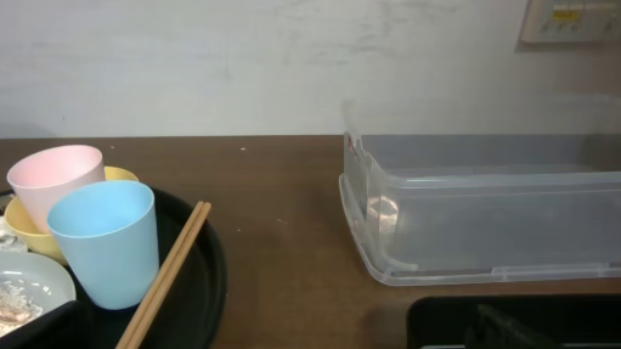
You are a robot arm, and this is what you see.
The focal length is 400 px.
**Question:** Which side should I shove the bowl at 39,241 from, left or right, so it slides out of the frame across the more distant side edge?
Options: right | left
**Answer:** left

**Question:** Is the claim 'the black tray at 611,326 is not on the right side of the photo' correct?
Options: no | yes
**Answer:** no

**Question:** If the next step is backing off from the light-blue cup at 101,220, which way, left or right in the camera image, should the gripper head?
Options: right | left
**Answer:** right

